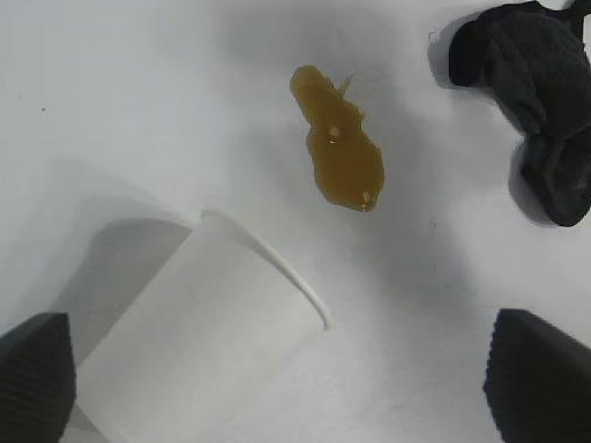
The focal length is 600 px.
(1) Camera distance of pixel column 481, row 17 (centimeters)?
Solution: 34.8 cm.
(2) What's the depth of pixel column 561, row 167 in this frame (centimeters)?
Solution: 36.0 cm.
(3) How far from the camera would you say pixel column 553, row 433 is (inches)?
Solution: 4.0 in.
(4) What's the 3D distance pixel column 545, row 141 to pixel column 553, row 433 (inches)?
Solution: 11.5 in.
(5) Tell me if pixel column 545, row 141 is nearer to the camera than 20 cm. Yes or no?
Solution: No.
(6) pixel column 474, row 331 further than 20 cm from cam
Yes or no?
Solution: Yes.
